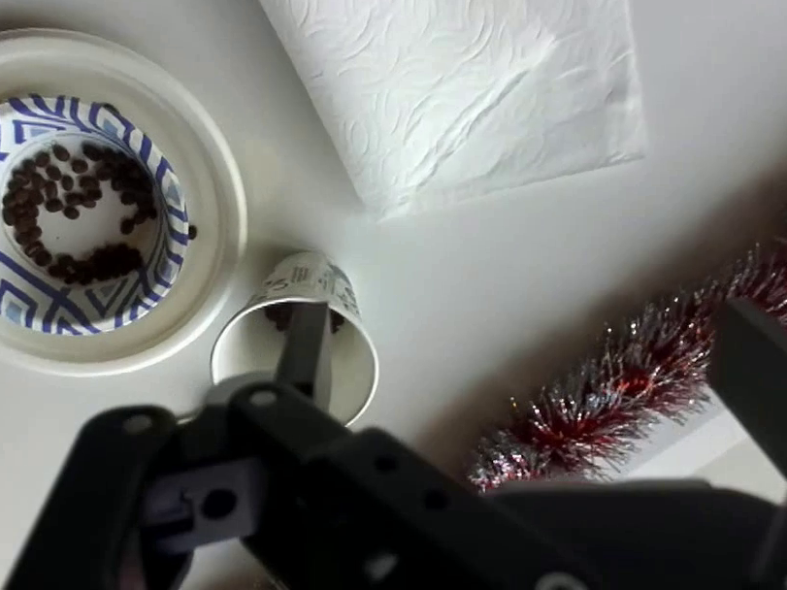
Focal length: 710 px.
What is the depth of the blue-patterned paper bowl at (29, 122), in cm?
45.0
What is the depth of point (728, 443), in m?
0.60
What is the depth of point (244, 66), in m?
0.44
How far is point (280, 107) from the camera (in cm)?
45.1
